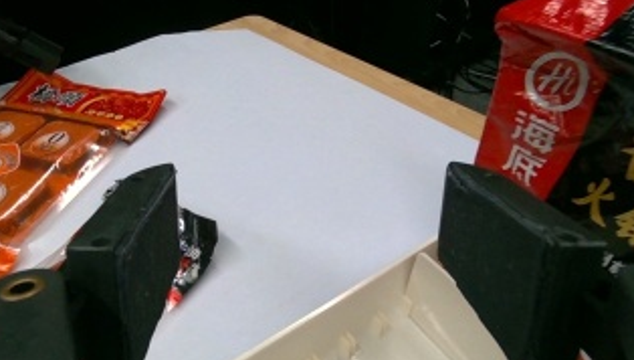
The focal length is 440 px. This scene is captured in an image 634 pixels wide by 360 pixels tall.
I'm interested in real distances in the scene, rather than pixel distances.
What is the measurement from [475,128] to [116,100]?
0.399 m

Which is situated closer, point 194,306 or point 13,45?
point 194,306

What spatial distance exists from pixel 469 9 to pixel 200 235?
6.196ft

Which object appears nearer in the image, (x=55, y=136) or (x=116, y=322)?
(x=116, y=322)

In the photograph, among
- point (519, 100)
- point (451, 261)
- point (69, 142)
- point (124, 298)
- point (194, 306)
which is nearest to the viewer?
point (124, 298)

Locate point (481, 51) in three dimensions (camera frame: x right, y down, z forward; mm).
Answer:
(743, -586, 2057)

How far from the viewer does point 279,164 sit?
0.411 m

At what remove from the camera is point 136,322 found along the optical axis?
7.0cm

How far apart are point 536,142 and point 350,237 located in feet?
0.551

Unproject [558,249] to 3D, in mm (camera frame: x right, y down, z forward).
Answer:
(36, 10, 70)

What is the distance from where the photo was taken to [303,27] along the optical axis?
1665 millimetres

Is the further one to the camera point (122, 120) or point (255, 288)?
point (122, 120)

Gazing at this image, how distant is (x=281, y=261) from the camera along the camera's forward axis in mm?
327

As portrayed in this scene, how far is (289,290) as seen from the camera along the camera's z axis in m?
0.309

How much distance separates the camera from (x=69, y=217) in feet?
1.141

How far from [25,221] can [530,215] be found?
1.212 ft

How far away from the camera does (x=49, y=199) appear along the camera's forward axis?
1.155 ft

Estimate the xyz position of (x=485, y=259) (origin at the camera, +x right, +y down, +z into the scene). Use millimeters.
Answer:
(31, 15, 87)

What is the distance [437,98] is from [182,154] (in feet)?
1.034

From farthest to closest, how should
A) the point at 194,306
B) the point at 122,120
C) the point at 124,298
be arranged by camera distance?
the point at 122,120 > the point at 194,306 > the point at 124,298

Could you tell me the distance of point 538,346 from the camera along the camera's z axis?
7.5 cm

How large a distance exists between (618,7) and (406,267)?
0.165 m

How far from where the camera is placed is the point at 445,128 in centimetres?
46.6
